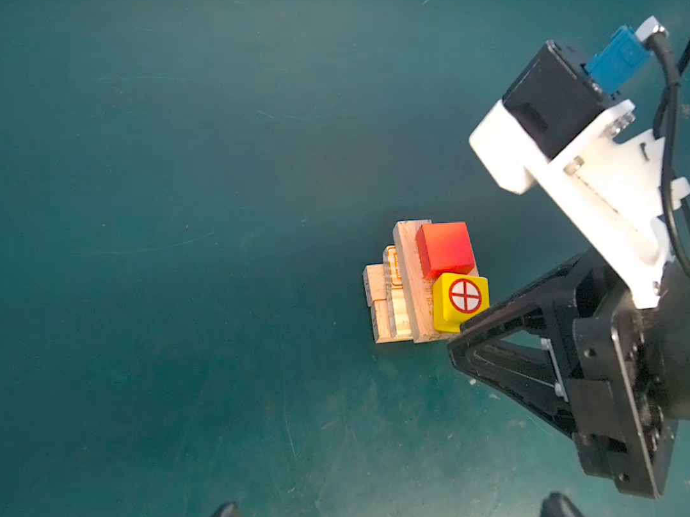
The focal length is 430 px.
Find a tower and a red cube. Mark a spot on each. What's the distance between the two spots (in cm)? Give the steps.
Tower: at (399, 290), depth: about 28.1 cm
Red cube: at (444, 249), depth: about 26.3 cm
Gap across the image: about 3.7 cm
Depth gap = 28.1 - 26.3 = 1.8 cm
Straight-line distance = sqrt(gap across the image^2 + depth gap^2) = sqrt(3.7^2 + 1.8^2) = 4.1 cm
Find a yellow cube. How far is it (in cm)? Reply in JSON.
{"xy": [460, 300], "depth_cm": 25.1}
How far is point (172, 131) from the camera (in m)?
0.312
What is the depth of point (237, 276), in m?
0.287
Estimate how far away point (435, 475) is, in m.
0.273
